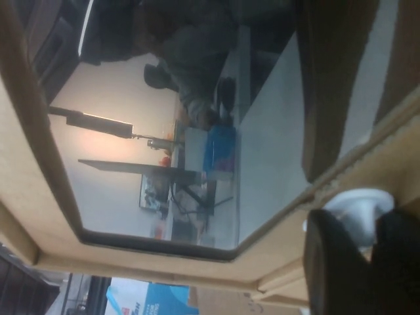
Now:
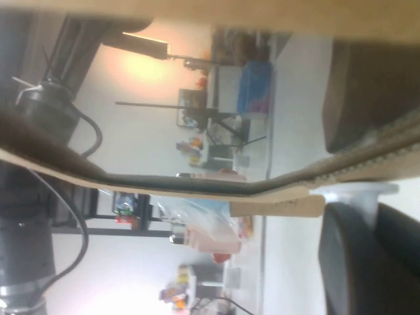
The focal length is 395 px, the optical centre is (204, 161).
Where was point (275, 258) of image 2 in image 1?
out of view
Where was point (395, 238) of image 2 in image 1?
on the gripper
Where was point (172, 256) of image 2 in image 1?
out of view
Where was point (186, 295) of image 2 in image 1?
out of view
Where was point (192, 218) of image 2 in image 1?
out of view
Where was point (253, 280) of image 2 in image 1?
out of view
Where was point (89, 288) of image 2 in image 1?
out of view
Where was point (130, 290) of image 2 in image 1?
out of view
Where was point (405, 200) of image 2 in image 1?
out of view
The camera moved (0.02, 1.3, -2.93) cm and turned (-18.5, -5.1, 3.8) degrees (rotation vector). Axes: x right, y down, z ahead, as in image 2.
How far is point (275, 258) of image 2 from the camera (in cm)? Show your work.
Same point in image 1: out of view, so can't triangulate
Depth by eye ≈ 85.5 cm
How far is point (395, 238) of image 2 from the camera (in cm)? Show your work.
Same point in image 1: it moves with the camera, so can't triangulate
Depth by eye ≈ 9.5 cm
